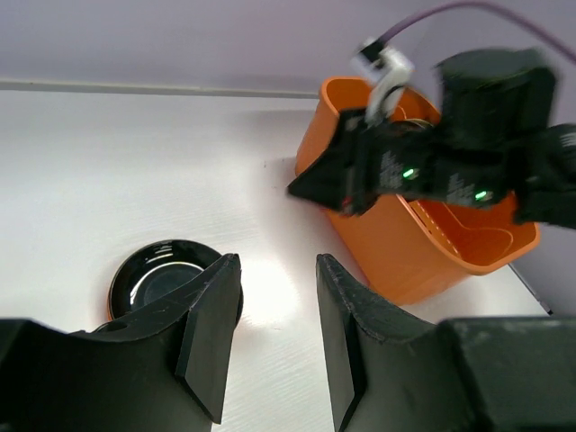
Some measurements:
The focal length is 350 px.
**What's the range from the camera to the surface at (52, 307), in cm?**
Approx. 36 cm.

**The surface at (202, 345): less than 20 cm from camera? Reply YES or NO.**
YES.

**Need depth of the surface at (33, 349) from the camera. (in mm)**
Approx. 35 mm.

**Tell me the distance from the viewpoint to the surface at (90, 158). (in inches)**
Approx. 19 in.

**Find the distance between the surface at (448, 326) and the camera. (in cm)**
Approx. 3 cm.

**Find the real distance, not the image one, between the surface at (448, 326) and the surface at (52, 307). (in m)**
Approx. 0.43 m.

